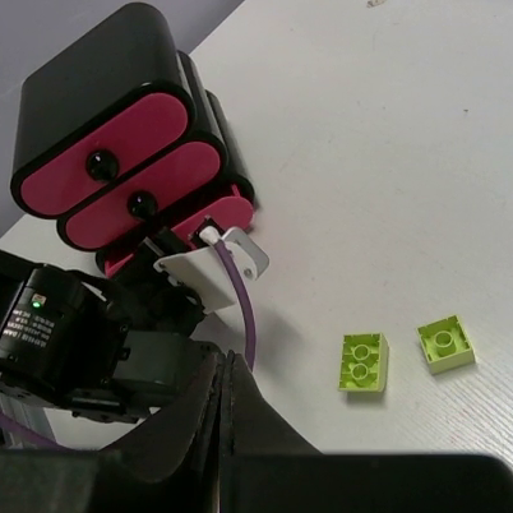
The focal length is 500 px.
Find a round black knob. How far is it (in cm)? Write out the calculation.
Location: (101, 163)
Opposite edges: (86, 166), (118, 166)
Apparent size = 118 - 86 = 32 px
Real size ≈ 2.8 cm
Distance = focal length × real size / apparent size = 500 × 2.8 / 32 = 43.8 cm
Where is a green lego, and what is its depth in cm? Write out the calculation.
Location: (444, 342)
Opposite edges: (438, 320), (454, 368)
Apparent size = √((454 - 438)² + (368 - 320)²) = 51 px
Real size ≈ 3.6 cm
Distance = focal length × real size / apparent size = 500 × 3.6 / 51 = 35.3 cm
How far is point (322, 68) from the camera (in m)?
0.630
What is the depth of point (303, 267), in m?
0.485
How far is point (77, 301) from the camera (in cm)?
30.2
